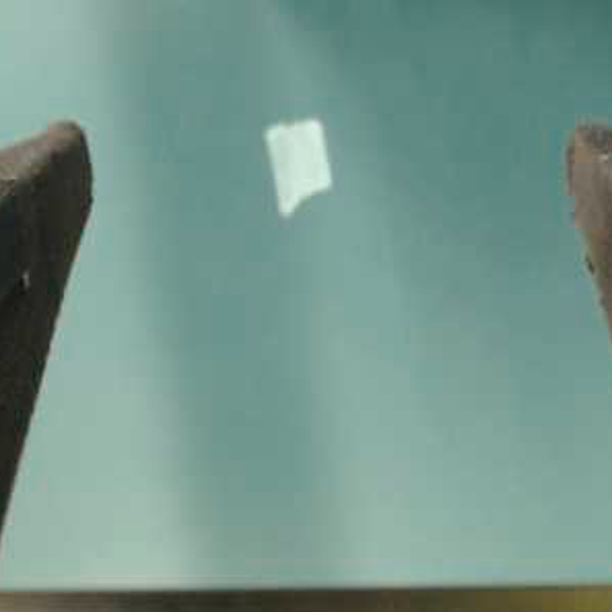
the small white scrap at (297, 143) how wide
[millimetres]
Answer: Around 13mm, I'd say.
